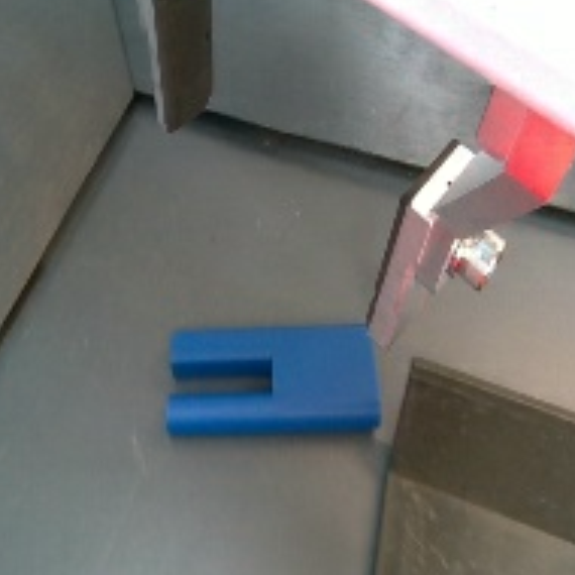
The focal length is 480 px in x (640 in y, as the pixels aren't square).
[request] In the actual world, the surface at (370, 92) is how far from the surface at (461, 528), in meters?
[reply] about 0.193 m
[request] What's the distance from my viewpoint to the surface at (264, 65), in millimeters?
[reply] about 309 mm
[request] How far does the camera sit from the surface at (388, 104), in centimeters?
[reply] about 29.9 cm
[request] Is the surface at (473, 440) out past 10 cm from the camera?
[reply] yes
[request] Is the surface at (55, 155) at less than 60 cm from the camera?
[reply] yes
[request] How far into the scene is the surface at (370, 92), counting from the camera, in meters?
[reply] about 0.300 m
